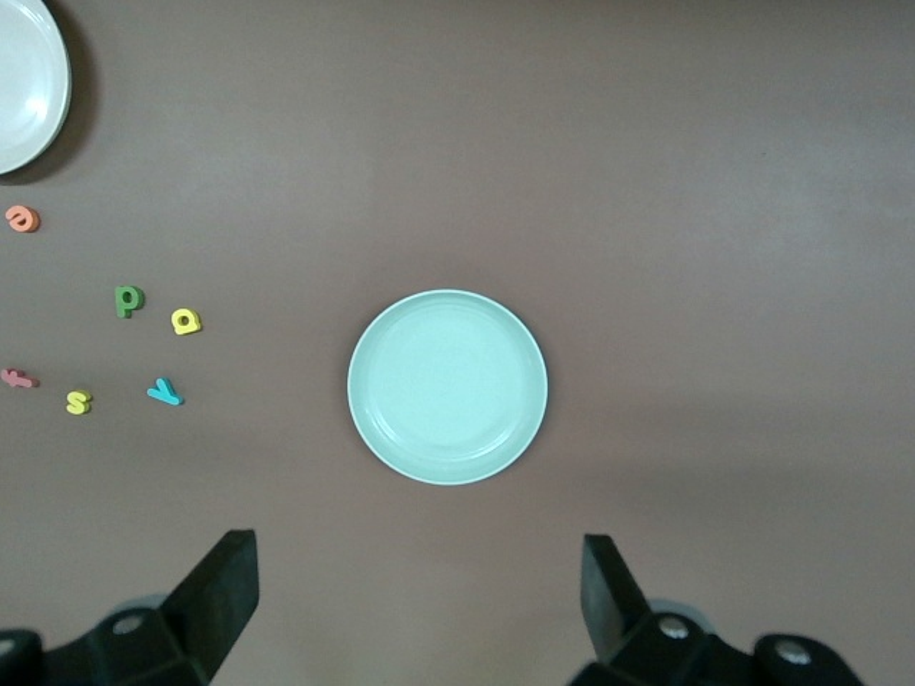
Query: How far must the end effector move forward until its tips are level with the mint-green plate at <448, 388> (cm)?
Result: 40.4 centimeters
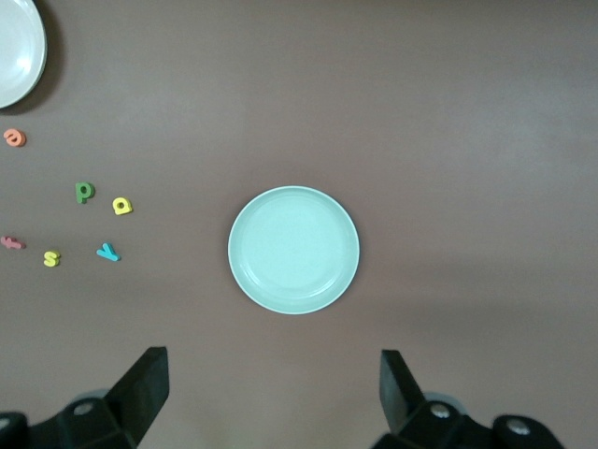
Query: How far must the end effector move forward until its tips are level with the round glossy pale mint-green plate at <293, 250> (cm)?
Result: 40.3 centimeters
